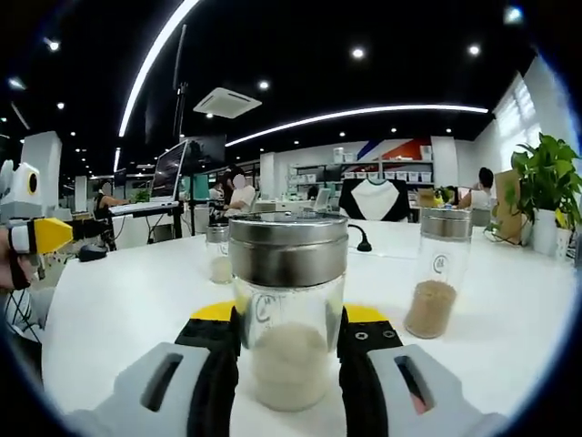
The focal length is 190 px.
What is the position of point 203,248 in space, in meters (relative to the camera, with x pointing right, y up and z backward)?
(-0.230, -0.082, -0.475)

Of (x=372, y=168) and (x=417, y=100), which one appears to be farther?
(x=372, y=168)

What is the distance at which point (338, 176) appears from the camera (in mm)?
3638

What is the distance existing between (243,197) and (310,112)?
2.816 metres

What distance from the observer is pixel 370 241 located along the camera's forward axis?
0.523 metres

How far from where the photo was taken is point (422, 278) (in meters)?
0.136

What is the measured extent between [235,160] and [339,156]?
3377 millimetres

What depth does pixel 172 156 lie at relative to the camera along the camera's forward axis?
675 mm

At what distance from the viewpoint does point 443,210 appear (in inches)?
4.78

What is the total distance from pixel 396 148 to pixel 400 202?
13.898ft

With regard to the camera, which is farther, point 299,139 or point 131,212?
point 299,139

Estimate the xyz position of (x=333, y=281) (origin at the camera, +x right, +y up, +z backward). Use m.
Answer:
(0.017, -0.024, -0.069)

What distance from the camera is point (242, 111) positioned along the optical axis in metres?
3.045

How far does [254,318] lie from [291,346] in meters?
0.020

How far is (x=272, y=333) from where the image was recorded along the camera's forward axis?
6.8cm

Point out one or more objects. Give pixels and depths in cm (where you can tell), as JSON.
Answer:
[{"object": "jar", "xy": [438, 273], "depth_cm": 12.1}, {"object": "bottle", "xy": [288, 309], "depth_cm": 6.5}, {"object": "white tabletop", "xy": [127, 309]}]

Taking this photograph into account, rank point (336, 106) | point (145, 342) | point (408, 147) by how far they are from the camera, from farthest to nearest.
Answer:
point (408, 147)
point (336, 106)
point (145, 342)

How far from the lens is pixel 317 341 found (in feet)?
0.227
